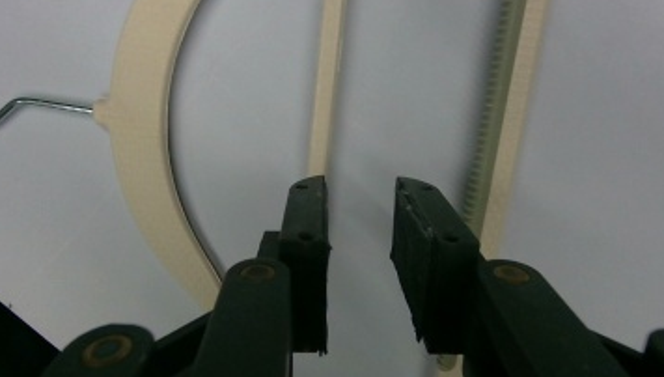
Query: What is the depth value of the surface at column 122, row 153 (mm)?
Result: About 135 millimetres from the camera.
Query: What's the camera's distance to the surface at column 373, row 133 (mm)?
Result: It's 129 millimetres away.
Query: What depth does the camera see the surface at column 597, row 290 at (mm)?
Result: Depth: 137 millimetres.
